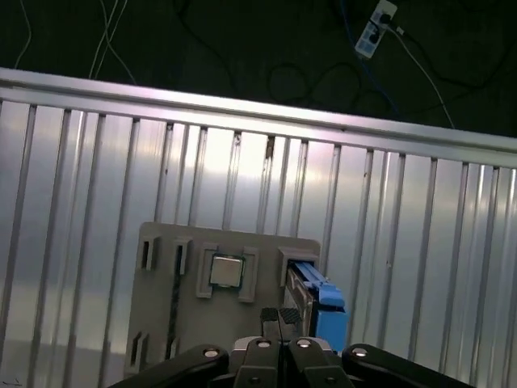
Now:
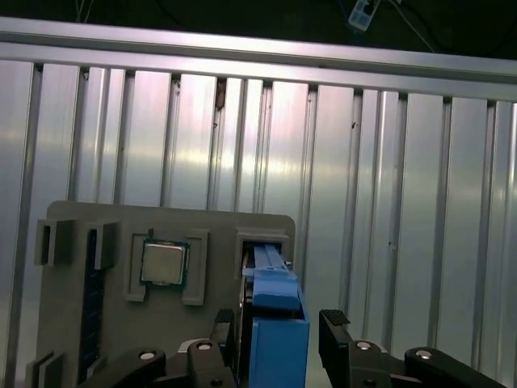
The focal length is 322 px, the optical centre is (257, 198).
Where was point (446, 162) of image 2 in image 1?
[431, 205]
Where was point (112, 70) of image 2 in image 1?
[191, 126]
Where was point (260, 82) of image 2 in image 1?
[299, 140]
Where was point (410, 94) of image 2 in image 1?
[407, 155]
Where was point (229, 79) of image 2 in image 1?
[277, 137]
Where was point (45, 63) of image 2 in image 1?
[141, 118]
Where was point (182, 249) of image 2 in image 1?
[240, 261]
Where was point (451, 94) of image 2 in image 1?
[437, 156]
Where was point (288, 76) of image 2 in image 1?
[320, 137]
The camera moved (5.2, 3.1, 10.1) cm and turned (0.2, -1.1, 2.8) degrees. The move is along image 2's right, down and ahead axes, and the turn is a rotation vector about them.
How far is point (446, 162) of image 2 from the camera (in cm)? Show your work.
In image 1: (431, 205)
Lens distortion: small
Corrected for the turn = (431, 205) rotated by (-0.2, 1.1, -2.8) degrees = (439, 197)
Disparity in y = 197 - 162 = 35 px
Pixels from centre = 197 - 198 = -1 px
Depth = (focal length * move down - pixels from centre * move ahead) / disparity = (322 * 3.1 - (-1) * 10.1) / 35 = (998.2 - (-10.1)) / 35 = 1008.3 / 35 = 28.8 cm
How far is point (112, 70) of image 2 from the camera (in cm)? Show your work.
In image 1: (191, 126)
Lens distortion: small
Corrected for the turn = (191, 126) rotated by (-0.2, 1.1, -2.8) degrees = (194, 131)
Disparity in x = 194 - 112 = 82 px
Pixels from centre = 194 - 257 = -63 px
Depth = (focal length * move right - pixels from centre * move ahead) / disparity = (322 * 5.2 - (-63) * 10.1) / 82 = (1674.4 - (-636.3)) / 82 = 2310.7 / 82 = 28.2 cm
